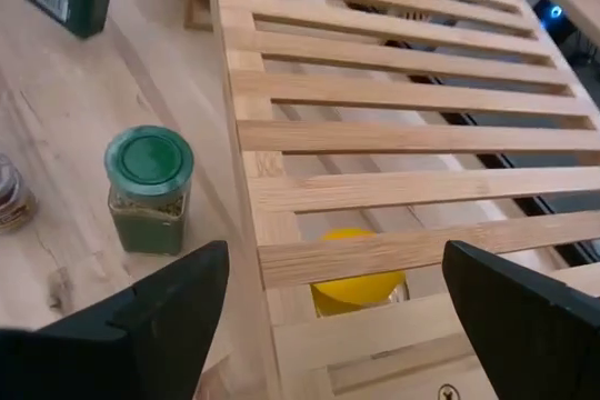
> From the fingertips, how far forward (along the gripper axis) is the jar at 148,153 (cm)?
Around 9.6 cm.
